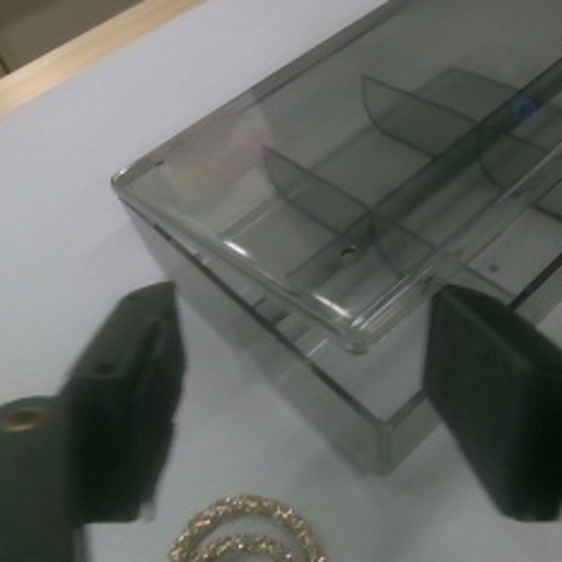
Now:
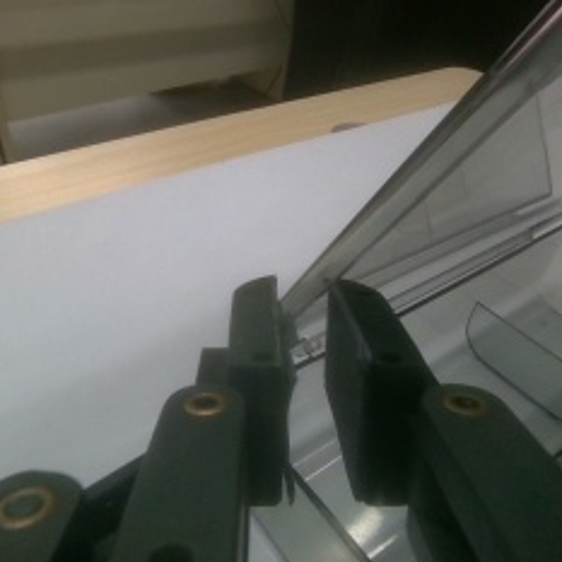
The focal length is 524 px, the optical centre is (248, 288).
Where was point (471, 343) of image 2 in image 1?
[376, 120]
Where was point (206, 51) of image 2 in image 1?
out of view
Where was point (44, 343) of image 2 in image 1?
[18, 210]
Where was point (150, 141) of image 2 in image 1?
[104, 30]
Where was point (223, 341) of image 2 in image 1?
hidden
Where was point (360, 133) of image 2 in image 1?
out of view
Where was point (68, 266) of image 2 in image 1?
[32, 150]
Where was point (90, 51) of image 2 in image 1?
out of view
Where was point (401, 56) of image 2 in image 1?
out of view
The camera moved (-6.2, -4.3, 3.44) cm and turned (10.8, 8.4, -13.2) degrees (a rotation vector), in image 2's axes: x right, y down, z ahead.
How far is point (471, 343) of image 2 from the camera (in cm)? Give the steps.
Match in image 1: (376, 120)
Lens distortion: small
With the camera's turn undone = (376, 120) rotated by (-10.8, -8.4, 13.2) degrees = (316, 249)
Parallax in x = 316 - 471 = -155 px
Pixels from centre = 316 - 248 = 68 px
Depth = (focal length · move right - pixels from centre · move ahead) / parallax = (524 · (-6.2) - 68 · 3.44) / (-155) = (-3248.8 - 233.92) / (-155) = -3482.72 / (-155) = 22.5 cm
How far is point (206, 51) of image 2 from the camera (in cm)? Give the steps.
Match in image 1: out of view, so can't triangulate
Depth ≈ 159.4 cm
